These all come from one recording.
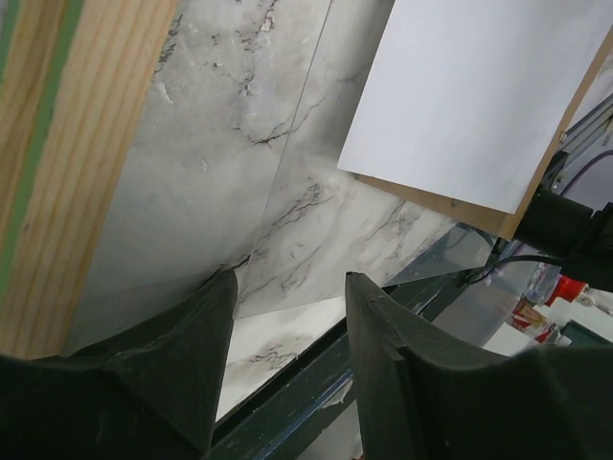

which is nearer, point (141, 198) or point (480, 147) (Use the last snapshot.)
Going with point (141, 198).
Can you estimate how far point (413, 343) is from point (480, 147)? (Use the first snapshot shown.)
Around 20.6 centimetres, point to point.
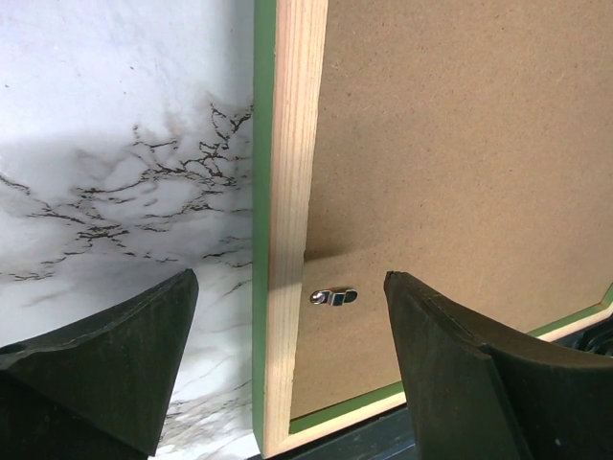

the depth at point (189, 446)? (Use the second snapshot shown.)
Estimated at 20.8 centimetres.
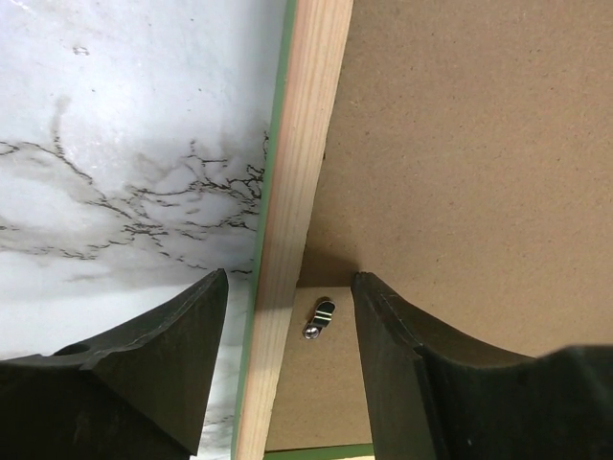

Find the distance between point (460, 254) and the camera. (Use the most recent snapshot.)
About 16.7 centimetres from the camera.
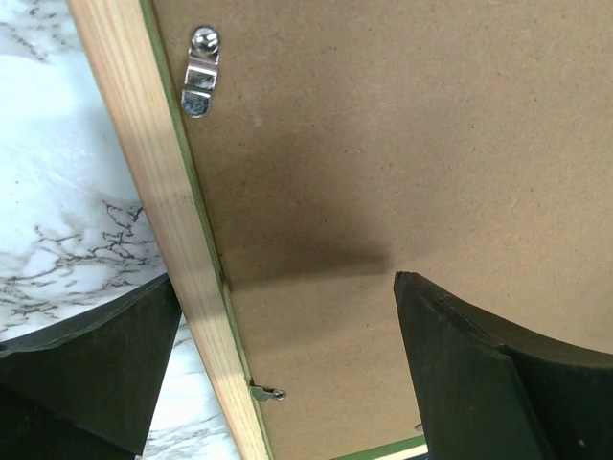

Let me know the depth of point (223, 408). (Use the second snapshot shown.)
I'd say 20.4 centimetres.
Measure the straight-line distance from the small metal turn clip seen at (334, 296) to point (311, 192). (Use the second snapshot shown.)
My estimate is 6.0 centimetres.
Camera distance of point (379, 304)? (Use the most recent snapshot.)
It's 17.9 centimetres away.
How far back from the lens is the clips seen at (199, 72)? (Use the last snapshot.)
Roughly 11.0 centimetres.
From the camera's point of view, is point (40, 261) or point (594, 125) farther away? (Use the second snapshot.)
It's point (594, 125).
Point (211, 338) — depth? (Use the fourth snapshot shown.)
Estimated at 14.9 centimetres.
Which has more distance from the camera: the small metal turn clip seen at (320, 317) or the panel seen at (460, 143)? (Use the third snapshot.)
I think the small metal turn clip.
